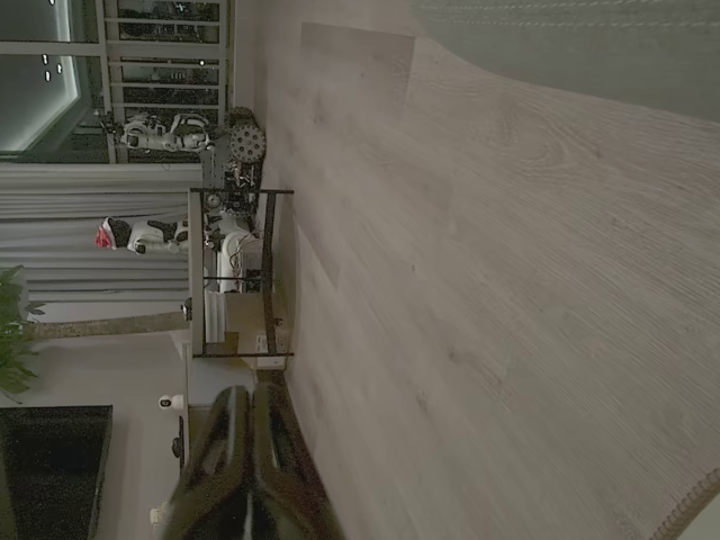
<question>Which has the lower depth value, the surface at [170, 375] or the surface at [592, 142]?</question>
<answer>The surface at [592, 142].</answer>
<question>Let me know whether the surface at [198, 390] is farther from the camera than 1 m. Yes or no?</question>
<answer>Yes.</answer>
<question>Which is at less depth: the surface at [271, 323] or the surface at [569, 321]?</question>
<answer>The surface at [569, 321].</answer>
<question>I'd like the distance from the camera to the surface at [716, 304]. [meters] No need to be exact.</question>
<answer>Around 0.6 m.</answer>
<question>What's the distance from my viewpoint to the surface at [243, 200] in meters? No need to be exact.</question>
<answer>Around 3.4 m.</answer>
